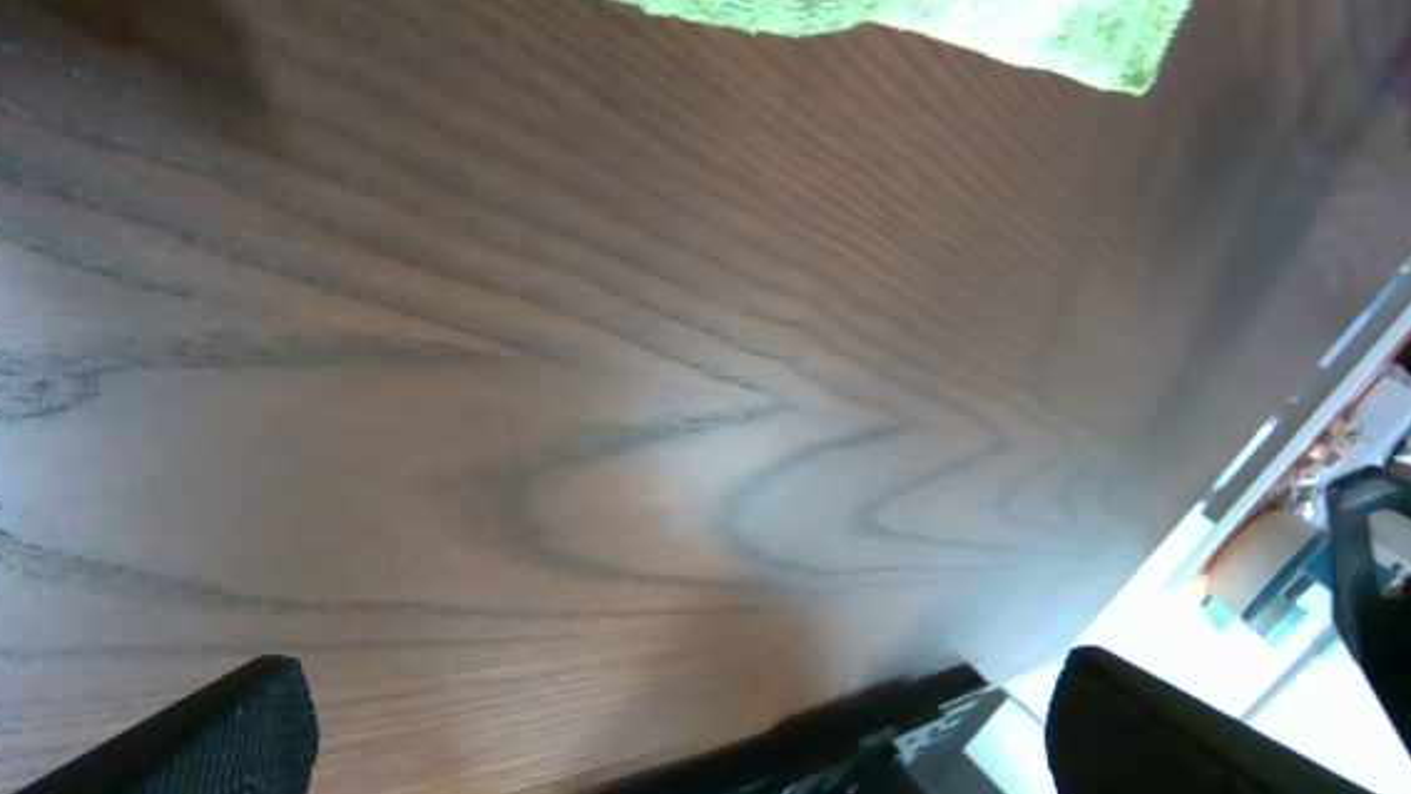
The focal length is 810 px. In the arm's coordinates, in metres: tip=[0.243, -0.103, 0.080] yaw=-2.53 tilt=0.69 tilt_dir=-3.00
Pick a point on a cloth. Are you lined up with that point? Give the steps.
Cloth: pixel (1066, 16)
Going straight down, the gripper lands at: (367, 312)
Error right in the image: about 0.201 m
Error up in the image: about 0.022 m
Image right, in the arm's axes = (cos(yaw), sin(yaw)) = (cos(-2.53), sin(-2.53)) = (-0.819, -0.574)
Image up, in the arm's axes = (-sin(yaw), cos(yaw)) = (0.574, -0.819)
Move = error right * image right + error up * image up = 0.201 * (-0.819, -0.574) + 0.022 * (0.574, -0.819) = (-0.152, -0.133) m
Goal = tip + move = (0.243, -0.103) + (-0.152, -0.133) = (0.091, -0.236) m
Length of the move = sqrt((-0.152)^2 + (-0.133)^2) = 0.202 m
Lined up (within 0.02 m)? 0.202 >= 0.02, so no
